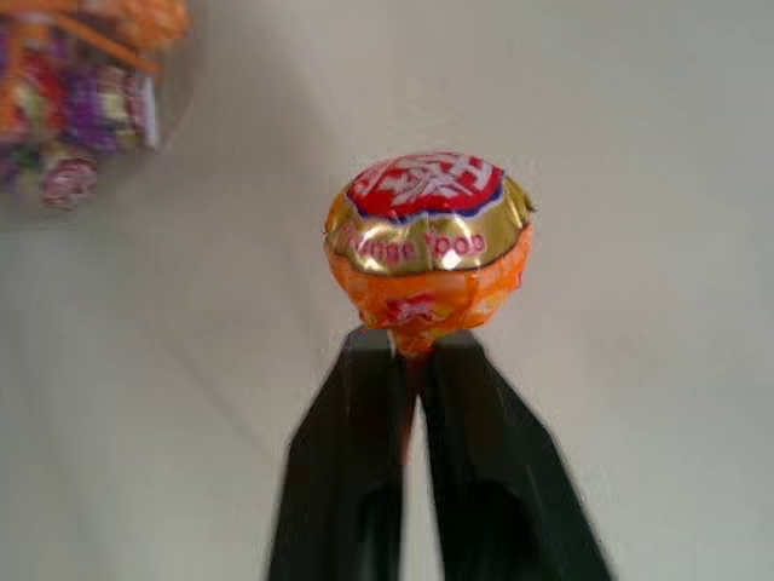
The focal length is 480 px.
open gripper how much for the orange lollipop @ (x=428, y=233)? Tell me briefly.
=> The breadth of the orange lollipop @ (x=428, y=233) is about 0.035 m.
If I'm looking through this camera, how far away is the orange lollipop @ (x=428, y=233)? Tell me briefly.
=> From the lens, the orange lollipop @ (x=428, y=233) is about 0.073 m away.
